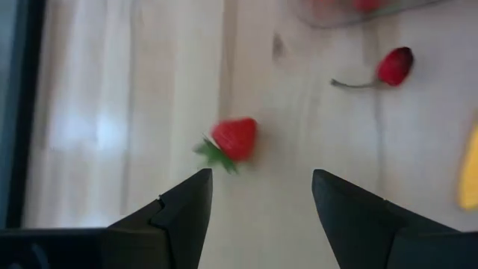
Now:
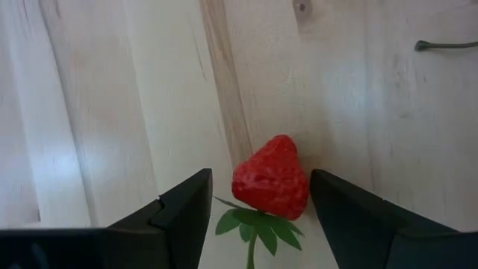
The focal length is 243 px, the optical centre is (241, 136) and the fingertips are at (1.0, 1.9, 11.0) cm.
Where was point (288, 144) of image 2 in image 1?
[251, 123]
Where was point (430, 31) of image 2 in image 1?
[342, 74]
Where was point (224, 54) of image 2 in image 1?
[229, 67]
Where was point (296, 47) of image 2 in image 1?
[269, 68]
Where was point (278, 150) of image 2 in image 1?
[244, 125]
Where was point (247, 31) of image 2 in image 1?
[245, 54]
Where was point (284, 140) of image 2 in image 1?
[250, 120]
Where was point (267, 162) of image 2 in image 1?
[236, 130]
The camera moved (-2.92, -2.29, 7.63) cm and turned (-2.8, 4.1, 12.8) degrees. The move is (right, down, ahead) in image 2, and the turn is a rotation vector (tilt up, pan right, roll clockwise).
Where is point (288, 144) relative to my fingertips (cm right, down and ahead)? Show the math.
Match in image 1: (251, 123)
Lens distortion: small
Corrected for the turn = (251, 123) rotated by (2.8, -4.1, -12.8) degrees = (229, 111)
Parallax in x = 229 - 288 = -59 px
Pixels from centre = 229 - 241 = -12 px
Depth = (focal length * move right - pixels from centre * move ahead) / parallax = (243 * (-2.92) - (-12) * 7.63) / (-59) = (-709.56 - (-91.56)) / (-59) = -618 / (-59) = 10.5 cm
Right of the camera = (x - centre x) * depth / focal length = (288 - 241) * 10.5 / 243 = 2.0 cm
Down from the camera = (y - centre y) * depth / focal length = (144 - 136) * 10.5 / 243 = 0.3 cm
From the fingertips = (right, down, depth) - fingertips = (2.0, 0.3, 10.5) - (1.0, 1.9, 11.0) = (1.0, -1.6, -0.5) cm
If I closed now, would that point be between the fingertips? maybe
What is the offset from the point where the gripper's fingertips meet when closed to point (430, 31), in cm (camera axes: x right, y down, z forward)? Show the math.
Match in image 1: (342, 74)
Lens distortion: small
Corrected for the turn = (342, 74) rotated by (2.8, -4.1, -12.8) degrees = (306, 44)
Parallax in x = 306 - 430 = -124 px
Pixels from centre = 306 - 241 = 65 px
Depth = (focal length * move right - pixels from centre * move ahead) / parallax = (243 * (-2.92) - 65 * 7.63) / (-124) = (-709.56 - 495.95) / (-124) = -1205.51 / (-124) = 9.7 cm
Right of the camera = (x - centre x) * depth / focal length = (430 - 241) * 9.7 / 243 = 7.5 cm
Down from the camera = (y - centre y) * depth / focal length = (31 - 136) * 9.7 / 243 = -4.2 cm
From the fingertips = (right, down, depth) - fingertips = (7.5, -4.2, 9.7) - (1.0, 1.9, 11.0) = (6.5, -6.1, -1.3) cm
If I closed now, would that point be between the fingertips? no
